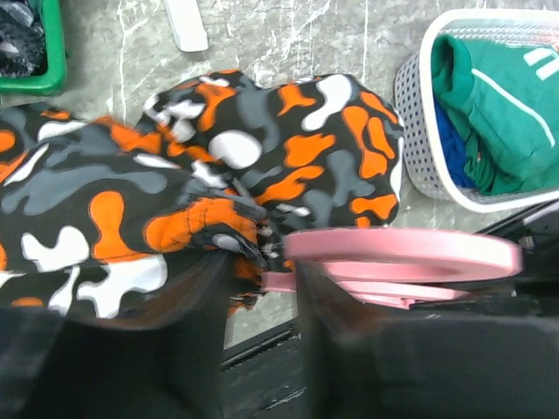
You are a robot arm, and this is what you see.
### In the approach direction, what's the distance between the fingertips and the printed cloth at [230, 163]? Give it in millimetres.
About 126 mm.

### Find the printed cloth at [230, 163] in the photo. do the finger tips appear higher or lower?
Lower.

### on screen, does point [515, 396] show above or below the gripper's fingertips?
Below.

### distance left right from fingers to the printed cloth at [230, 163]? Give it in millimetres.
Left 35 mm.

